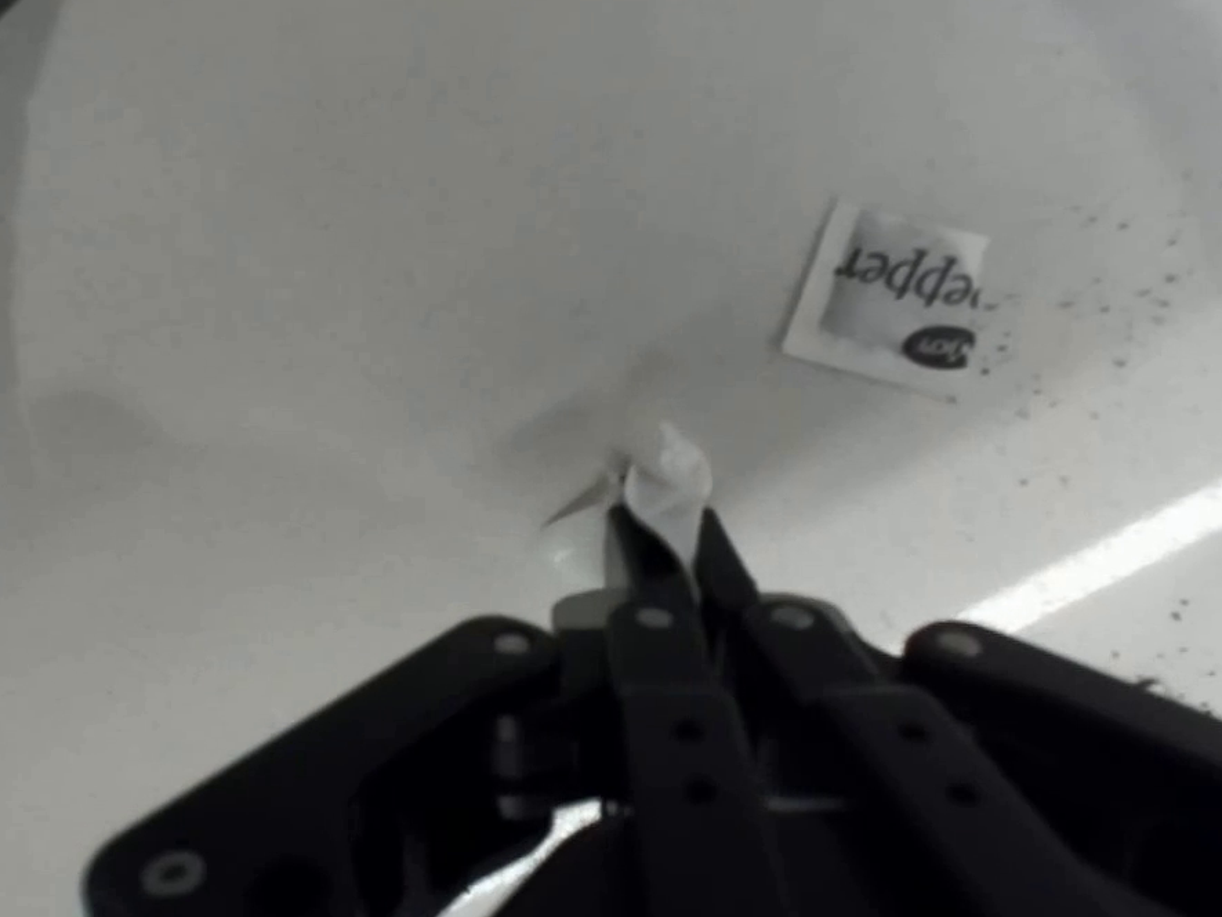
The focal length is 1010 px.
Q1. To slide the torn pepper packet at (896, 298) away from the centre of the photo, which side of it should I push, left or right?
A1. left

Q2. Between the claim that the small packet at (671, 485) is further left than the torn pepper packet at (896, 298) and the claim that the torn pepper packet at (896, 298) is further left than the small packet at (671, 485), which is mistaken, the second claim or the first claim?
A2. the second claim

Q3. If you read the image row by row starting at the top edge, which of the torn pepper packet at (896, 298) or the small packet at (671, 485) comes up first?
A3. the torn pepper packet

